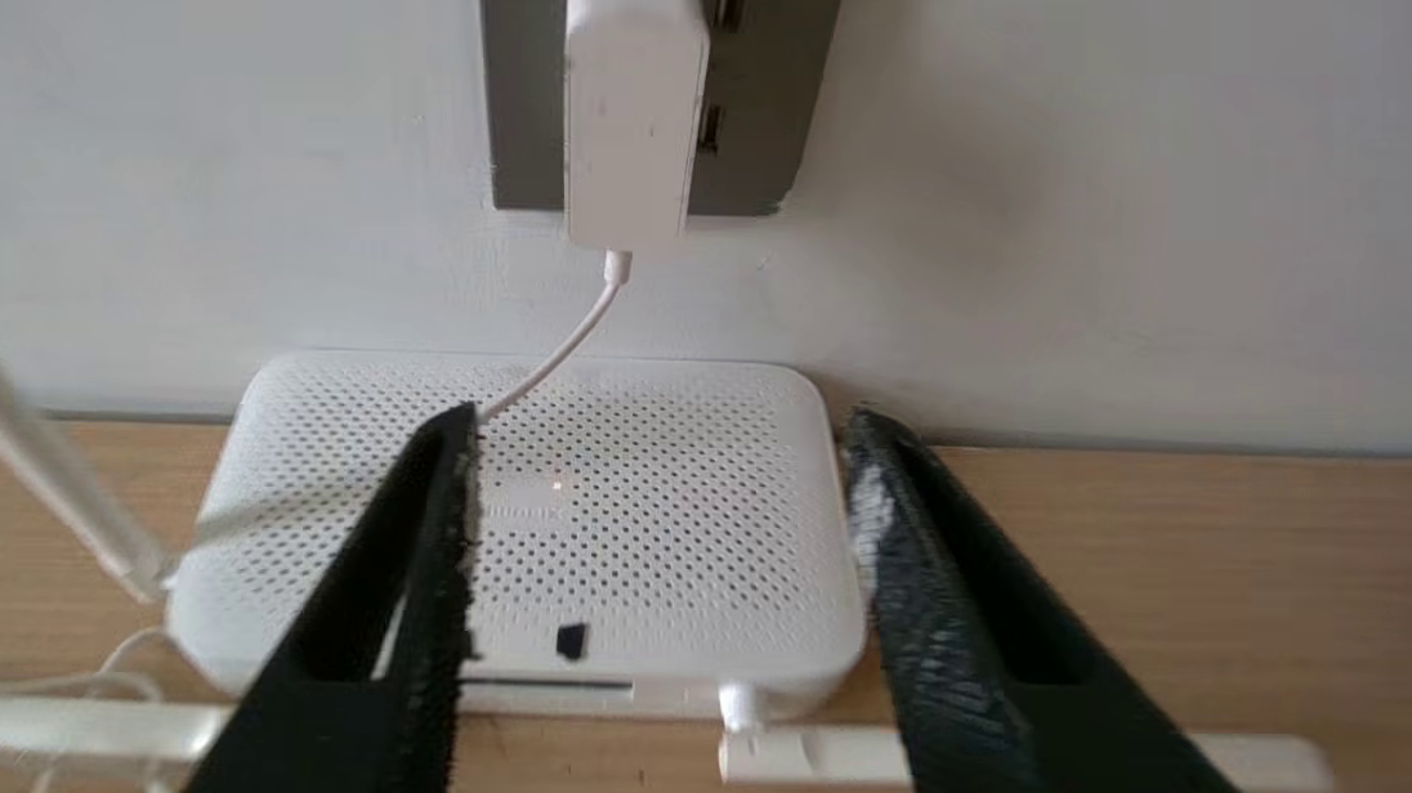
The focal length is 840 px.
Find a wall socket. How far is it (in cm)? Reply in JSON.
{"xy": [764, 108], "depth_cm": 22.5}
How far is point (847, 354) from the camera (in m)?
0.312
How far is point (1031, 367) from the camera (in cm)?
32.2
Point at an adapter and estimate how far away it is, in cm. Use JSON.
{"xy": [628, 113], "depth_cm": 18.1}
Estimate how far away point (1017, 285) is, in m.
0.291
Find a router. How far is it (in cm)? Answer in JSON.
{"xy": [656, 506], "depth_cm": 28.1}
